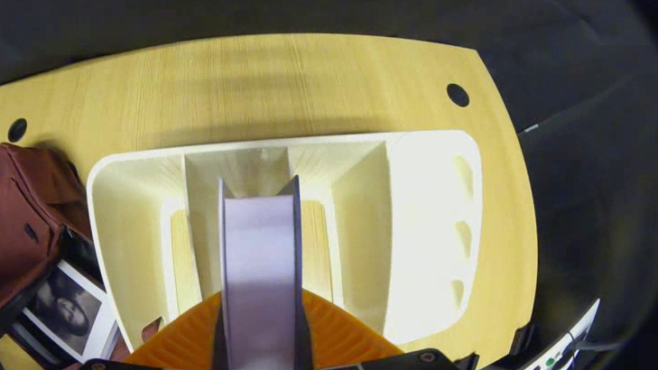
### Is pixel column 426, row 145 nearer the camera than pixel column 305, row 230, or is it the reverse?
That's pixel column 426, row 145.

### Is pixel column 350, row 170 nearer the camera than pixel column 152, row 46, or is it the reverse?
That's pixel column 350, row 170.

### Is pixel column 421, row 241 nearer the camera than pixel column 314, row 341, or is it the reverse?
That's pixel column 314, row 341.

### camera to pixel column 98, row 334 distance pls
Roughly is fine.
I'd say 22 centimeters.

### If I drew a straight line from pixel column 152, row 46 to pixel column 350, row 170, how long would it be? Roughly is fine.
That's roughly 41 centimeters.

